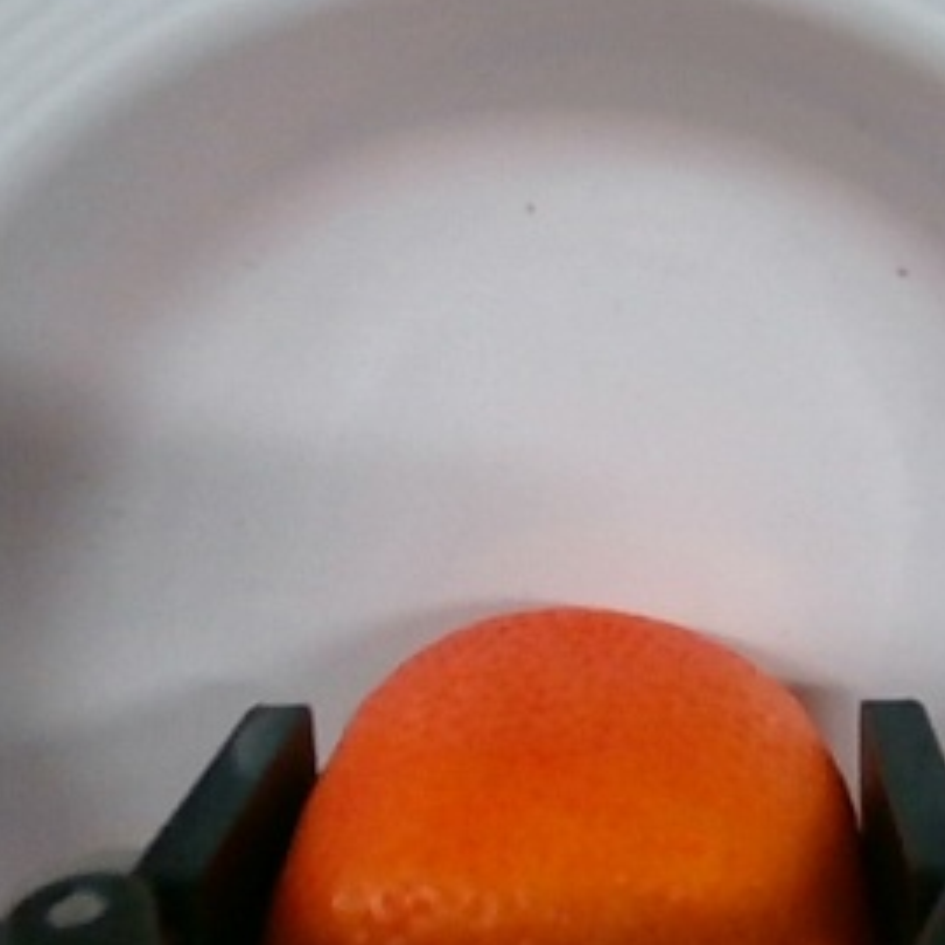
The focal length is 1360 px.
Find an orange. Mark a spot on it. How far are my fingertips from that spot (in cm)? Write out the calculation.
Where the fingertips would meet: pixel (590, 821), depth ≈ 16.4 cm
Orange: pixel (575, 904), depth ≈ 12.0 cm
Forward = object depth − fingertip depth = 12.0 − 16.4 = -4.4 cm
Right of the fingertips ≈ 0.2 cm
Down from the fingertips ≈ -1.0 cm
Straight-line distance = √(forward² + right² + down²) = √((-4.4)² + 0.2² + (-1.0)²) = 4.5 cm
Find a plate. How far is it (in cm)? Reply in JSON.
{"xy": [442, 127], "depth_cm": 15.2}
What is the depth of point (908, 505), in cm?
15.9
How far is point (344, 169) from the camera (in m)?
0.152
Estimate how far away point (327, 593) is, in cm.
16.1
